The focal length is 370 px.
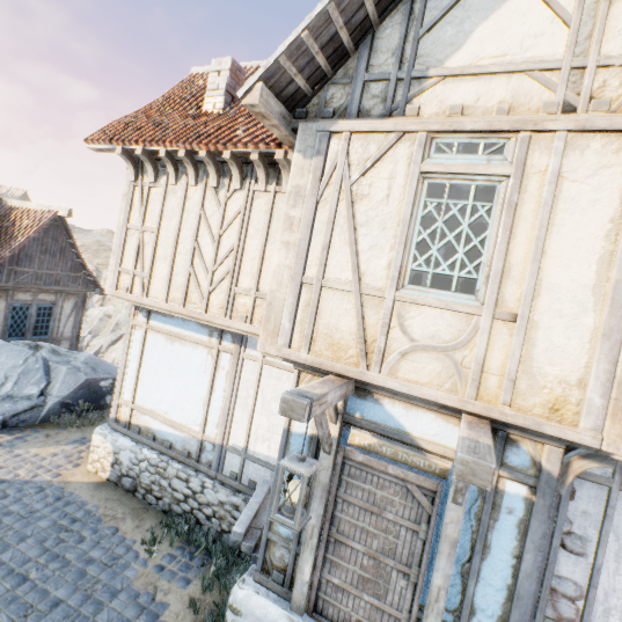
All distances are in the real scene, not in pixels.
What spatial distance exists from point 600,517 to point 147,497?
755cm

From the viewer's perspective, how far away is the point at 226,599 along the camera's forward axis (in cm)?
571

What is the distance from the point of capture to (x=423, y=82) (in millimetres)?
4309

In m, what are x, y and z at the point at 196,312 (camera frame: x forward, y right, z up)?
(6.73, -2.09, -0.01)

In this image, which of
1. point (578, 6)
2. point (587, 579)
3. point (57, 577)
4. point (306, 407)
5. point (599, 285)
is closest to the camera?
point (306, 407)

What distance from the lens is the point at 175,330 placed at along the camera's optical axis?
7.75 meters

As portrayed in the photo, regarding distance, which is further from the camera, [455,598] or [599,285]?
[455,598]

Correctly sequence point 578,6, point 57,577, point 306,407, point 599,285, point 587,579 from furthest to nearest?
1. point 57,577
2. point 587,579
3. point 578,6
4. point 599,285
5. point 306,407

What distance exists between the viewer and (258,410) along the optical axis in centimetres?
689

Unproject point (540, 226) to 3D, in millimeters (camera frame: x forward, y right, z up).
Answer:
(3602, 2223, 825)

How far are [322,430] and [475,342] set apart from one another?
1869 millimetres

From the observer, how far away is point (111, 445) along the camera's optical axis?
8.11 metres

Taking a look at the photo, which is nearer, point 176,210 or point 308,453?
point 308,453

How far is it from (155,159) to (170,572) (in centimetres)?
738

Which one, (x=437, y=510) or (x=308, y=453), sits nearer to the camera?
(x=437, y=510)

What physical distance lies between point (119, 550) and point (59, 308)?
37.1ft

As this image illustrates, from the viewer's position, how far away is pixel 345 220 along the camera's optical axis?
4.44 m

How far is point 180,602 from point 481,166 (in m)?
7.13

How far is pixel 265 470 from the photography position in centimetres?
681

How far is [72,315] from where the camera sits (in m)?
15.0

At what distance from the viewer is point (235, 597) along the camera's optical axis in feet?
15.9

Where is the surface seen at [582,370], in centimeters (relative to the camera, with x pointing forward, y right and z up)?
(349, 251, -54)

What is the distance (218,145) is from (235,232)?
4.72 feet
